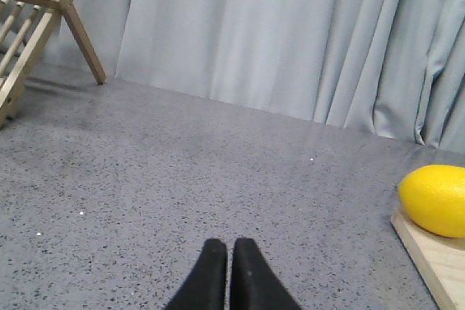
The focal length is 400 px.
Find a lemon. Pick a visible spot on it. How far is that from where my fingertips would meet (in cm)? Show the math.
Where the fingertips would meet: at (229, 267), depth ~ 11.6 cm
Lemon: at (446, 201), depth ~ 36.2 cm
Ahead = object depth - fingertip depth = 36.2 - 11.6 = 24.6 cm
Right of the fingertips ~ 19.1 cm
Down from the fingertips ~ 1.0 cm
Straight-line distance = sqrt(ahead**2 + right**2 + down**2) = sqrt(24.6**2 + 19.1**2 + 1.0**2) = 31.2 cm
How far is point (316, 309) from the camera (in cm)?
28.9
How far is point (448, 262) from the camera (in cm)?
34.7
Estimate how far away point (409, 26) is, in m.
0.677
